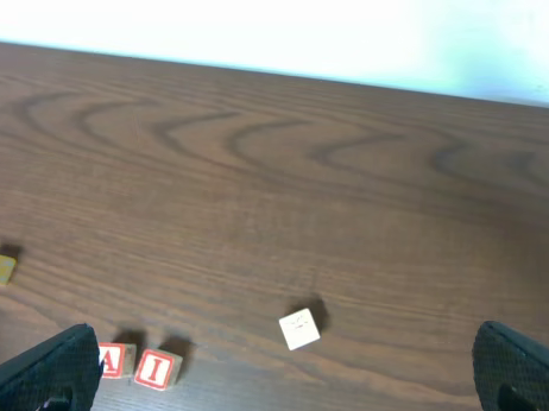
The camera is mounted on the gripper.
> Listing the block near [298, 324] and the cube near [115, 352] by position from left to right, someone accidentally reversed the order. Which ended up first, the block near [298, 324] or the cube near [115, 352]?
The block
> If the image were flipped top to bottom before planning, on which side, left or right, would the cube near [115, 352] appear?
Left
